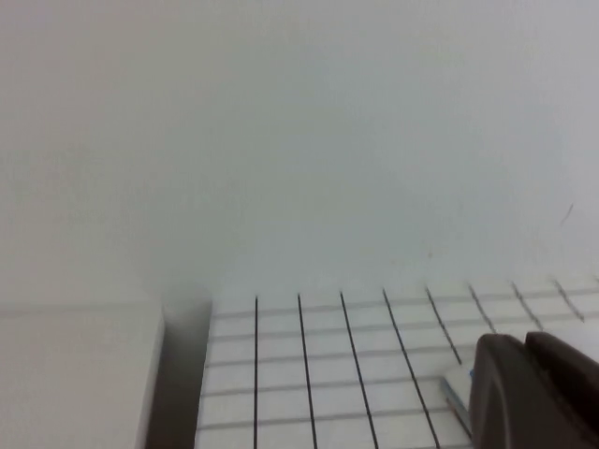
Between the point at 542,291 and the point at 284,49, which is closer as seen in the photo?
the point at 284,49

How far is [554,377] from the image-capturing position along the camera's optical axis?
9.2 cm

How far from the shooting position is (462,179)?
605 mm

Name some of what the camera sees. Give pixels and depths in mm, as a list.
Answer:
- white block (75, 373): 565 mm

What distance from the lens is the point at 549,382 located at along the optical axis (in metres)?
0.090

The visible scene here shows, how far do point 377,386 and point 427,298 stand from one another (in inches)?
6.22

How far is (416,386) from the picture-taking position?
0.524m

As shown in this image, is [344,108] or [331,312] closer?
[344,108]

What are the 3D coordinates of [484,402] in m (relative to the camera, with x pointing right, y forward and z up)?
(0.035, 0.105, -0.031)

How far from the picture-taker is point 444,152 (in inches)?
23.15

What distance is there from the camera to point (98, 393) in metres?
0.538

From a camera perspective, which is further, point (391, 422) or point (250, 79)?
point (250, 79)

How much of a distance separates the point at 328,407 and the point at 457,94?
325 millimetres

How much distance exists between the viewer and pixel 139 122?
0.552m

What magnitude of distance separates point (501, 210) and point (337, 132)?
20.8 centimetres

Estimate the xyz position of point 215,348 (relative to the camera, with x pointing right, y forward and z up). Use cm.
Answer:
(-8.3, 58.9, -12.1)

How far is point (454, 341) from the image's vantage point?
578mm

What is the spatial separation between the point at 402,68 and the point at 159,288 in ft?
1.170
